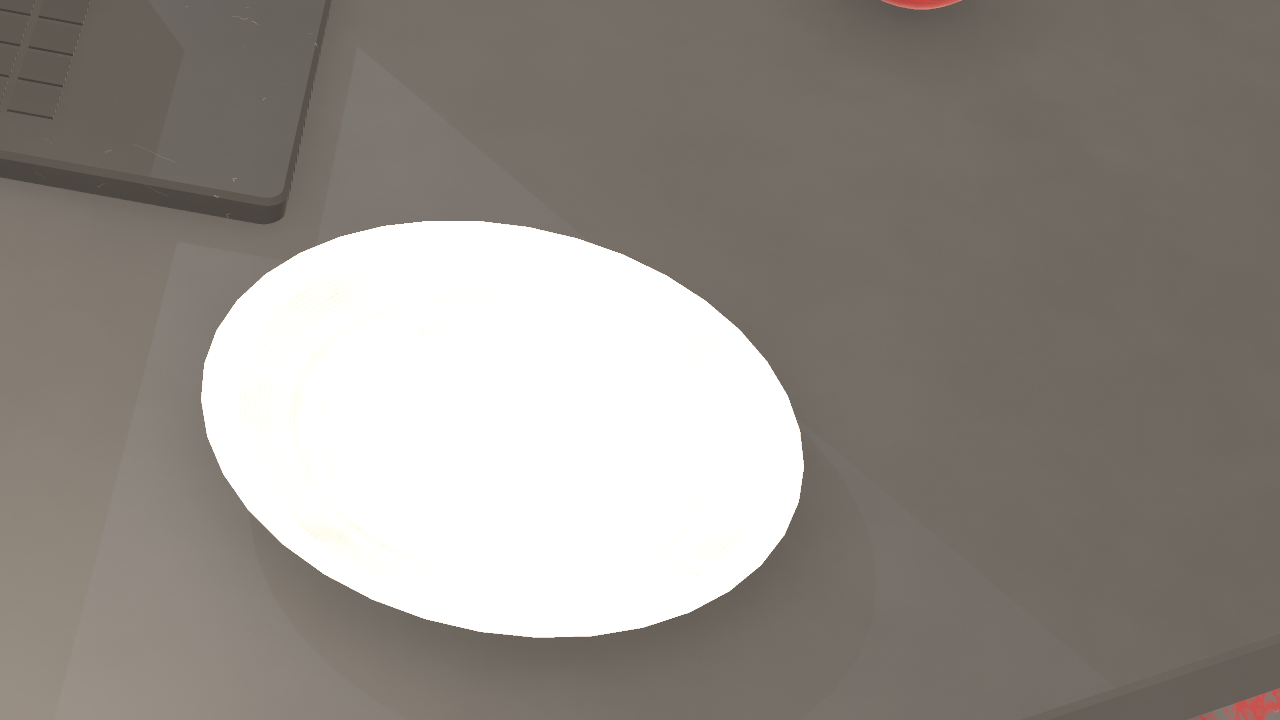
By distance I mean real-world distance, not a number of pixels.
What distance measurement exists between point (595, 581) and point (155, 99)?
10.37 inches

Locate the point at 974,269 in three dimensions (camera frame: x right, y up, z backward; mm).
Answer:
(122, 33, -1219)

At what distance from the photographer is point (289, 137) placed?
3.882 ft

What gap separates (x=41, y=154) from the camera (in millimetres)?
1151

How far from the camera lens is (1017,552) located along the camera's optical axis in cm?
110.9

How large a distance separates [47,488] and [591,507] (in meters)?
0.173

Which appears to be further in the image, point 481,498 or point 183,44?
point 183,44

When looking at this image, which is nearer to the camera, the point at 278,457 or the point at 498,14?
the point at 278,457

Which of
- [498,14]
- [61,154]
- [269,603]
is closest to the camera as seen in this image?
[269,603]

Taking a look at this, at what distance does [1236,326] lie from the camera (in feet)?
4.012

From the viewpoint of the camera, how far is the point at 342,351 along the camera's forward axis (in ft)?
3.645

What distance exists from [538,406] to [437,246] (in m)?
0.074

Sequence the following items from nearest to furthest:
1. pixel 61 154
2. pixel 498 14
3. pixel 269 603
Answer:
pixel 269 603 < pixel 61 154 < pixel 498 14

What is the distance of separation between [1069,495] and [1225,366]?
0.104 m

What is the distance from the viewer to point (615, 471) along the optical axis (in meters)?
1.096

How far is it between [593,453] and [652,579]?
0.066 meters

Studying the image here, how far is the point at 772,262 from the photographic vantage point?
3.938 feet

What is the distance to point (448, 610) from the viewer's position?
40.06 inches

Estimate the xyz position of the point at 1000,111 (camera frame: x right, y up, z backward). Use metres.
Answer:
(0.139, 0.096, -1.297)

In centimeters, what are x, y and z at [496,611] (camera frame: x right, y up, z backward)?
(-4.4, -7.7, -102.3)

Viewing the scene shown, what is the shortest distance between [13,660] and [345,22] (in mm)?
353

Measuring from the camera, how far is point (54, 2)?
1.215 m
